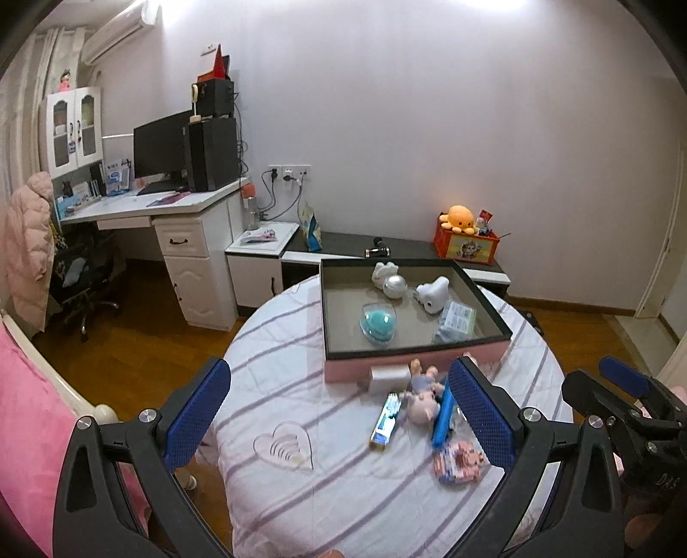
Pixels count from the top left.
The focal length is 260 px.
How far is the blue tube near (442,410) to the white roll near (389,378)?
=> Best guess: 7.7 cm.
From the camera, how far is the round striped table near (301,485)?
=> 21.0 cm.
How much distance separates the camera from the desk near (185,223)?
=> I'd say 100.6 cm.
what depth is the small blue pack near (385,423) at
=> Maybe 27.0 cm.
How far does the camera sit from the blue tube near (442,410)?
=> 26.2 cm.
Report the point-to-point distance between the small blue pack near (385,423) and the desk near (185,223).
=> About 111.4 cm, straight-line.
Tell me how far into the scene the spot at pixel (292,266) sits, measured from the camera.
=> About 126.0 cm from the camera.
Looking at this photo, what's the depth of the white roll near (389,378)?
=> The white roll near (389,378) sits about 30.1 cm away.
